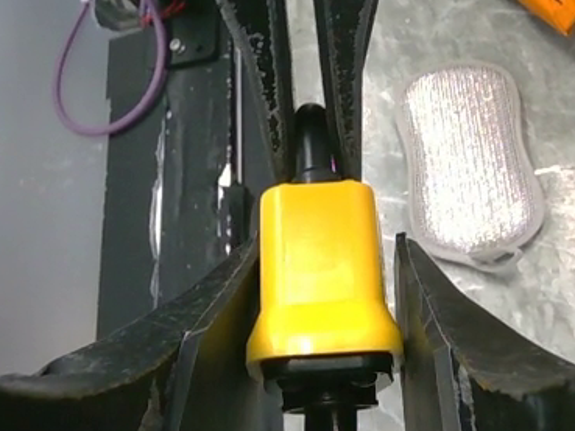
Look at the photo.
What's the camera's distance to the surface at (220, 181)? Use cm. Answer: 51.4
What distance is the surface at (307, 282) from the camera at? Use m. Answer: 0.113
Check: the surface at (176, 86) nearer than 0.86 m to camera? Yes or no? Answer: yes
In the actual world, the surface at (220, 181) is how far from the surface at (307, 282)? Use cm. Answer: 40.7
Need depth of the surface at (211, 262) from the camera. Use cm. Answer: 49.6
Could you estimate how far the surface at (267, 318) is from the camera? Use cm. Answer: 11.3
